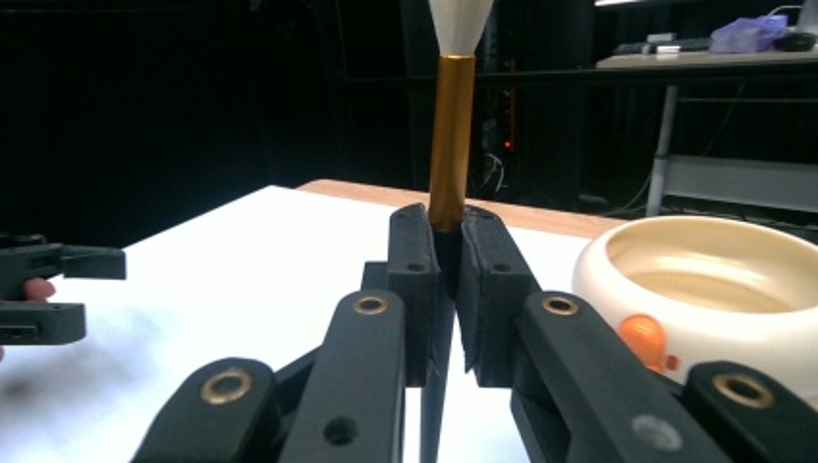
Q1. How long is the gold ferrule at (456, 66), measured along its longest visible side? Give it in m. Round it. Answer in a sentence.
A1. The actual length of the gold ferrule at (456, 66) is close to 0.04 m.

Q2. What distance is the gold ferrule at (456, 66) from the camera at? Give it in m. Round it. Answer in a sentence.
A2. The range from the camera to the gold ferrule at (456, 66) is 0.09 m.

